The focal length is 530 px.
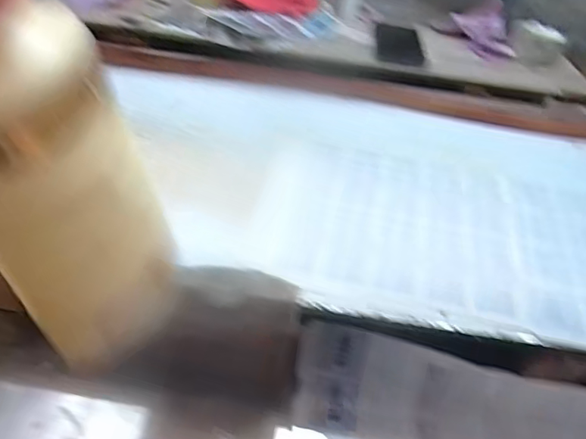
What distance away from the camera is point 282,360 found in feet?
1.662

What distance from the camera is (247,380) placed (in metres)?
0.503

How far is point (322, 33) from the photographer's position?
77.0cm

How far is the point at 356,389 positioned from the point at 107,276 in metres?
0.286

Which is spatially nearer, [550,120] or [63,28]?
[63,28]

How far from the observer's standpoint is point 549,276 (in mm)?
480

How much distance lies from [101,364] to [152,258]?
7.3cm

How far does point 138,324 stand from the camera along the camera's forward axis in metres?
0.319

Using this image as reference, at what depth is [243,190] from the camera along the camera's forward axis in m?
0.516

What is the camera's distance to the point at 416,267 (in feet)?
1.536

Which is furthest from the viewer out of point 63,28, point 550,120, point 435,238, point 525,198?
point 550,120

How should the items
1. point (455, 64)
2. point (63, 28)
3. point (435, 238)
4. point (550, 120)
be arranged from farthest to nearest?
point (455, 64), point (550, 120), point (435, 238), point (63, 28)

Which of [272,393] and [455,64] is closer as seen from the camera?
[272,393]

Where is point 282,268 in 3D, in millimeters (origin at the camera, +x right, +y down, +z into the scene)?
(-8, 40, 440)

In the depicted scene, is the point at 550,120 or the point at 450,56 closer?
the point at 550,120

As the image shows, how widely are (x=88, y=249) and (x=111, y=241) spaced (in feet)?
0.038

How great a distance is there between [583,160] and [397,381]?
0.353 metres

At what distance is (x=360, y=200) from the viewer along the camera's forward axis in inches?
20.91

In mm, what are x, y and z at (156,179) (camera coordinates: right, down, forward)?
(-128, -37, 499)

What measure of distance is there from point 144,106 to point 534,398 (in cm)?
48.2

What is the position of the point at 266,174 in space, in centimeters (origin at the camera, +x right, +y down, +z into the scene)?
(-2.6, -4.6, 54.0)

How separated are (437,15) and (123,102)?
1.825 feet

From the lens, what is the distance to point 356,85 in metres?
0.703
